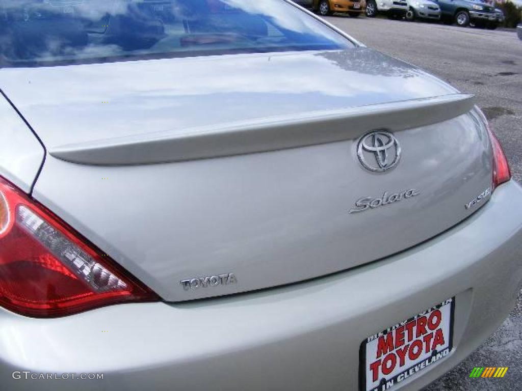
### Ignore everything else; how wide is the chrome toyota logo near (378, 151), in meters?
~0.11 metres.

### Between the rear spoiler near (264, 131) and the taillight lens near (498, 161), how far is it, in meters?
~1.08 metres.

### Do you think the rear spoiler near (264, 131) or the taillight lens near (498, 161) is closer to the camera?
The rear spoiler.

